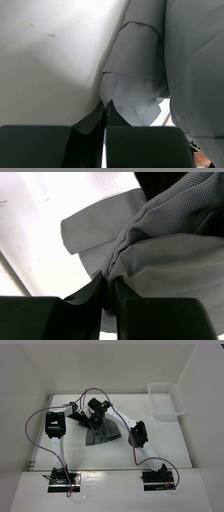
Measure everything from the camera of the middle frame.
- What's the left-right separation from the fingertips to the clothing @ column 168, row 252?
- That's 5.6 cm right.
